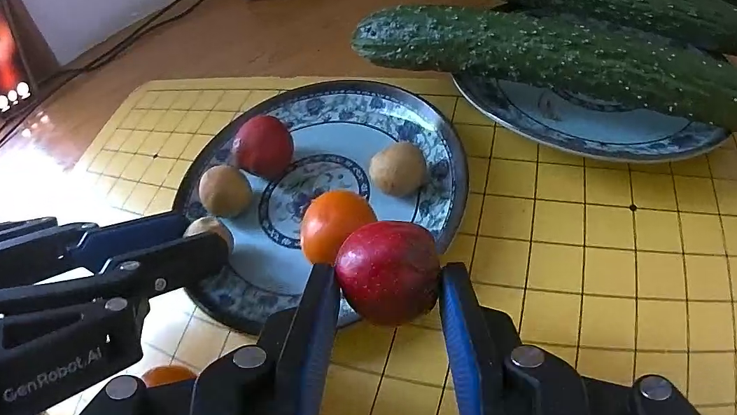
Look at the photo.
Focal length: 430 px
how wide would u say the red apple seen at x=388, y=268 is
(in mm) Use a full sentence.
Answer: The red apple seen at x=388, y=268 measures 28 millimetres across.
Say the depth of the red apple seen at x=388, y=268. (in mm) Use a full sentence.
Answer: Seen from the camera, the red apple seen at x=388, y=268 lies at a depth of 109 millimetres.
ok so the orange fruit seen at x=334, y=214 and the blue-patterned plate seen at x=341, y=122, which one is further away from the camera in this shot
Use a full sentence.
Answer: Comparing the blue-patterned plate seen at x=341, y=122 and the orange fruit seen at x=334, y=214, the more distant object is the blue-patterned plate.
